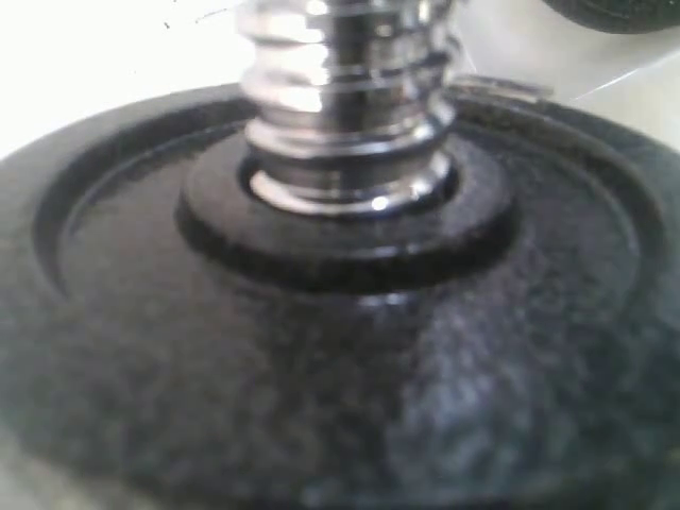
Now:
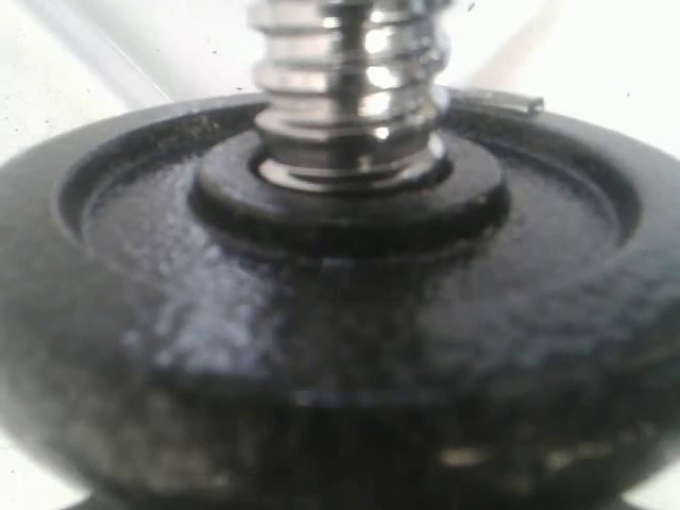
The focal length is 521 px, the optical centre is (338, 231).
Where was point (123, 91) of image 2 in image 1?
out of view
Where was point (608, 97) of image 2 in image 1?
out of view
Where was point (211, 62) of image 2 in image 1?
out of view
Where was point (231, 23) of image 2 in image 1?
out of view
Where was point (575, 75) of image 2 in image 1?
out of view
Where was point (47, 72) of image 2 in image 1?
out of view
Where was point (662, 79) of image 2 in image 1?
out of view
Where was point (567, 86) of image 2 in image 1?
out of view
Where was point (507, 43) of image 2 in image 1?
out of view
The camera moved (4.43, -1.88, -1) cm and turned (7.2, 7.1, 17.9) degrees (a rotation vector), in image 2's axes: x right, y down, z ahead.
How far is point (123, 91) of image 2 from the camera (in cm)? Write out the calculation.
In image 1: out of view, so can't triangulate
Depth by eye ≈ 19.9 cm
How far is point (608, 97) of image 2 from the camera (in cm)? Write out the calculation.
In image 1: out of view, so can't triangulate
Depth by eye ≈ 23.6 cm
